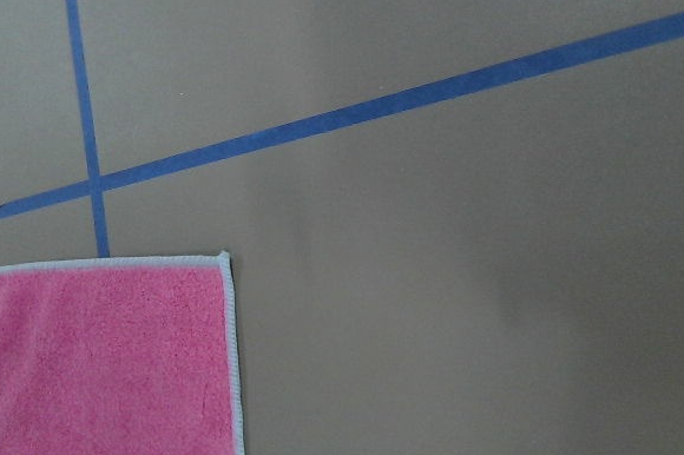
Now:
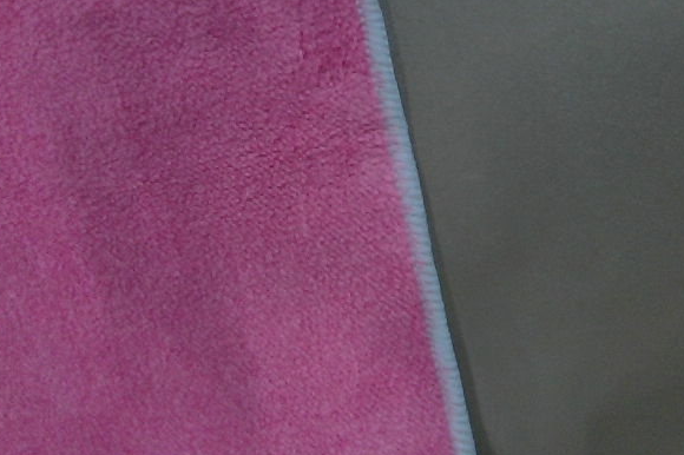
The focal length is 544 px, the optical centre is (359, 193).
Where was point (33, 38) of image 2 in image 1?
[84, 355]
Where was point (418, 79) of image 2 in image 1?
[252, 449]
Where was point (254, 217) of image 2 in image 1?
out of view
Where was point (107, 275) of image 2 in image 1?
out of view
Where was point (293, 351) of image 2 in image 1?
out of view
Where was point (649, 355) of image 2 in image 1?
out of view
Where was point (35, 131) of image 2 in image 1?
[78, 404]
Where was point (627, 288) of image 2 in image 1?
out of view
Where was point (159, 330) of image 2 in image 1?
out of view
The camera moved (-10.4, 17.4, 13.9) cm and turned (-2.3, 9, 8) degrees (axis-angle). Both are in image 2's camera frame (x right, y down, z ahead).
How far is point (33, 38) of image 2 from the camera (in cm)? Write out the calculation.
Same point in image 1: (84, 355)
Lens distortion: small
With the camera's turn undone = (84, 355) rotated by (2.3, -9, -8) degrees = (-2, 391)
Parallax in y = 391 - 38 = 353 px
Pixels from centre = 391 - 193 = 198 px
Depth = (focal length * move down - pixels from centre * move ahead) / parallax = (544 * 17.4 - 198 * 13.9) / 353 = (9465.6 - 2752.2) / 353 = 6713.4 / 353 = 19.0 cm
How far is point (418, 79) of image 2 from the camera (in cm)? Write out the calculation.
Same point in image 1: (252, 449)
Lens distortion: small
With the camera's turn undone = (252, 449) rotated by (2.3, -9, -8) degrees = (200, 451)
Parallax in y = 451 - 79 = 372 px
Pixels from centre = 451 - 193 = 258 px
Depth = (focal length * move down - pixels from centre * move ahead) / parallax = (544 * 17.4 - 258 * 13.9) / 372 = (9465.6 - 3586.2) / 372 = 5879.4 / 372 = 15.8 cm
